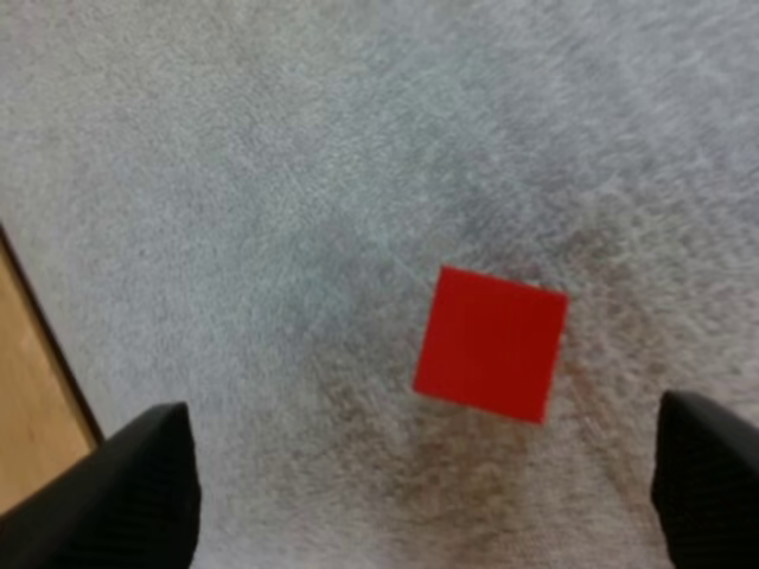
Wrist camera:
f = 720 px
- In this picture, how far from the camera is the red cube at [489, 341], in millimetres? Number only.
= 211
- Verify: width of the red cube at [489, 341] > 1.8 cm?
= Yes.
